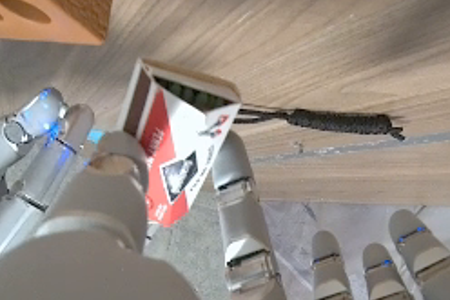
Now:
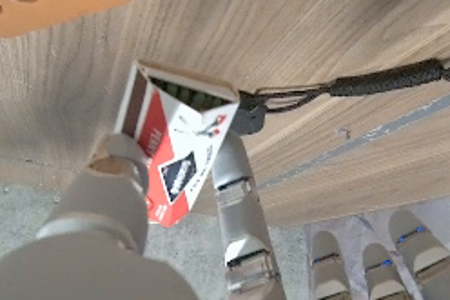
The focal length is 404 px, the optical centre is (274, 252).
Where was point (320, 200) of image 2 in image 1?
[269, 186]
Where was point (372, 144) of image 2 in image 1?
[323, 157]
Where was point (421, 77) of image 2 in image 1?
[370, 128]
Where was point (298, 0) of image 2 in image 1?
[266, 50]
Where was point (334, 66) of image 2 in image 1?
[295, 99]
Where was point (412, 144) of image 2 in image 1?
[359, 164]
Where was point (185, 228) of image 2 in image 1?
hidden
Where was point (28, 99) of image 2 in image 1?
out of view
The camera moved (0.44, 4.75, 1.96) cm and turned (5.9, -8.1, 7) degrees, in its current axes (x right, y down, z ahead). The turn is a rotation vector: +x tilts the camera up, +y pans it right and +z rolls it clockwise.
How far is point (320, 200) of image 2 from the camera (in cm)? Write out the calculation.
Match in image 1: (269, 186)
Lens distortion: small, but non-square pixels can throw off triangulation
Depth by eye ~ 75.3 cm
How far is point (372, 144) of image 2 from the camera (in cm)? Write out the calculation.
Match in image 1: (323, 157)
Lens distortion: small, but non-square pixels can throw off triangulation
Depth by eye ~ 45.4 cm
